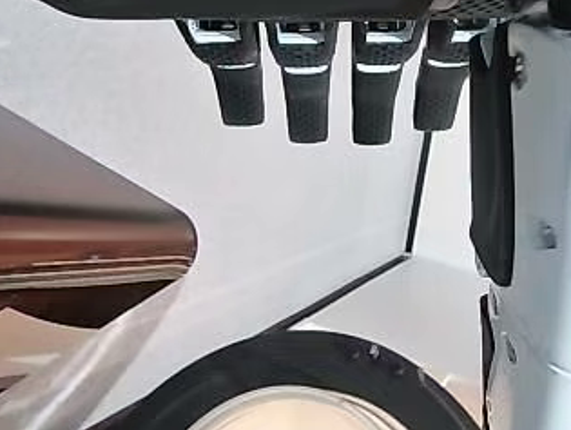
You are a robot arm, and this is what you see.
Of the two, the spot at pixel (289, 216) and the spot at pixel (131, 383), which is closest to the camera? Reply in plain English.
The spot at pixel (131, 383) is closer.
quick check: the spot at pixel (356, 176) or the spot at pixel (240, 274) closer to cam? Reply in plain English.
Should be the spot at pixel (240, 274).
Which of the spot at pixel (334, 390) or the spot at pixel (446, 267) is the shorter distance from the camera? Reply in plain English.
Should be the spot at pixel (334, 390).
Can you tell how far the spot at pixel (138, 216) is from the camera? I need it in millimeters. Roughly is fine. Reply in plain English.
The camera is 406mm from the spot at pixel (138, 216).
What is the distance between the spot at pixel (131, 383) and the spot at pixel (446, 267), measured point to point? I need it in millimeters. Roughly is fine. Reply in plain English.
Just about 1137mm.
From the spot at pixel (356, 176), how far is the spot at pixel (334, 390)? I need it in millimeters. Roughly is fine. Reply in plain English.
Estimated: 886mm.
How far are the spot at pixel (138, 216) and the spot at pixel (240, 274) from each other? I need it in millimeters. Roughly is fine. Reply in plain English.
I'd say 733mm.
